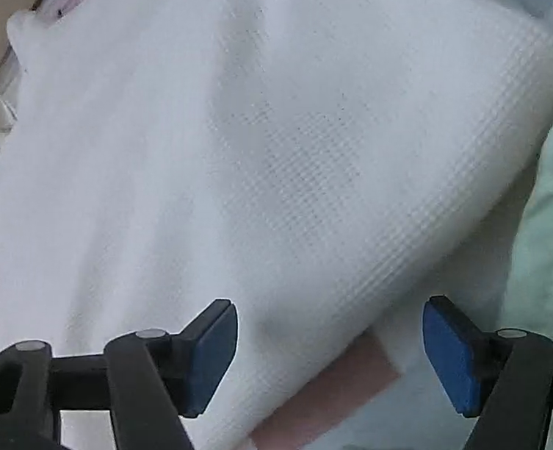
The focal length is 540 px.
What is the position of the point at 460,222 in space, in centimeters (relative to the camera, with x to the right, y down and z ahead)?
(4.8, 0.0, 13.8)

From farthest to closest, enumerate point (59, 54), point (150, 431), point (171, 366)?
point (59, 54) > point (171, 366) > point (150, 431)

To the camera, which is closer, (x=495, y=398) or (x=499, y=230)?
(x=495, y=398)

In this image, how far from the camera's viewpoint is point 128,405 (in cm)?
7.3

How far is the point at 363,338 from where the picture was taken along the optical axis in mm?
168

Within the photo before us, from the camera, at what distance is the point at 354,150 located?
0.529 ft

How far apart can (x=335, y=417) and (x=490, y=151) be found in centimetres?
9.6

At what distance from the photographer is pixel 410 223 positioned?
14.2cm

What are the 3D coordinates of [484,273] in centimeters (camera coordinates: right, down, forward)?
(5.9, 1.5, 14.7)

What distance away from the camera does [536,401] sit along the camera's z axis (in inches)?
2.70

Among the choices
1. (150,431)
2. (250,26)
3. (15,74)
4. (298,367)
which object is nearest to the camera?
(150,431)

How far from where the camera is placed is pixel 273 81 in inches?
7.51

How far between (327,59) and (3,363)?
138 millimetres

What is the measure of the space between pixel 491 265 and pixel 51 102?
0.284m

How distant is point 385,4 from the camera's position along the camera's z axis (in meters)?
0.163

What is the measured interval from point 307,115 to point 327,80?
0.014 meters

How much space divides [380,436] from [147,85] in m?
0.182

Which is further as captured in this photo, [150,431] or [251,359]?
[251,359]

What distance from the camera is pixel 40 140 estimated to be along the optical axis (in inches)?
12.63

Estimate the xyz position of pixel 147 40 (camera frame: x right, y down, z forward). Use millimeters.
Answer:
(-66, -91, 258)

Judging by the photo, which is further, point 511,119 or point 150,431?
point 511,119

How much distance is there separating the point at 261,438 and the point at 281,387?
0.118ft

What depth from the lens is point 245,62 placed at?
0.658 ft
